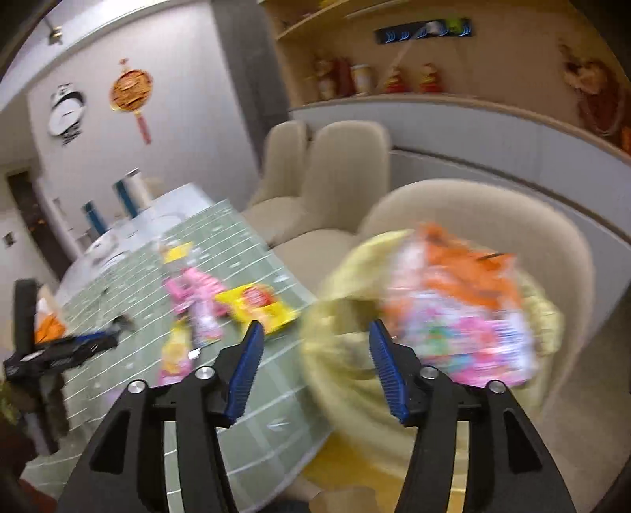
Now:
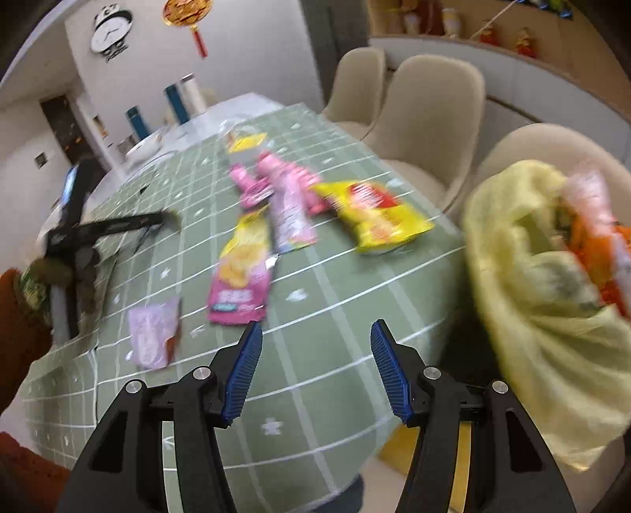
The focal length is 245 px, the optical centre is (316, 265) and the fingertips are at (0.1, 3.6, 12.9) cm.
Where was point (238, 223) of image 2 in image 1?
[172, 327]
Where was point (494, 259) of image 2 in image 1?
[315, 341]
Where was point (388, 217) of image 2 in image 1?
[266, 313]
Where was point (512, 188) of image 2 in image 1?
[336, 278]
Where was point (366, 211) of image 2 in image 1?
[251, 311]
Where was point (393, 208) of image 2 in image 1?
[270, 306]
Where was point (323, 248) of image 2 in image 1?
[227, 342]
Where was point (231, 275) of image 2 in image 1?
[169, 367]
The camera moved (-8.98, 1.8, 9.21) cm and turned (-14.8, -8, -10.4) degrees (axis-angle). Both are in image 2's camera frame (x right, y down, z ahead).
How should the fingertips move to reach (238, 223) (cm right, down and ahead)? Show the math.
Match in image 1: (172, 327)
Lens distortion: too large to triangulate
Depth ≈ 26.2 cm
Right of the camera ≈ -8.8 cm
Down from the camera ≈ -4.6 cm
Offset = (right, down, depth) - fingertips = (-8.8, -4.6, 26.2) - (0.1, 3.6, 12.9) = (-8.9, -8.2, 13.3) cm
Between the fingers? no
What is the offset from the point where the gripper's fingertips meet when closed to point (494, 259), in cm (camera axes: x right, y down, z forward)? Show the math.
Match in image 1: (315, 341)
Lens distortion: too large to triangulate
Depth ≈ 12.4 cm
Right of the camera ≈ 11.3 cm
Down from the camera ≈ -0.4 cm
Offset = (right, down, depth) - fingertips = (11.3, -0.4, 12.4) - (0.1, 3.6, 12.9) = (11.2, -4.0, -0.5) cm
Between the fingers? no
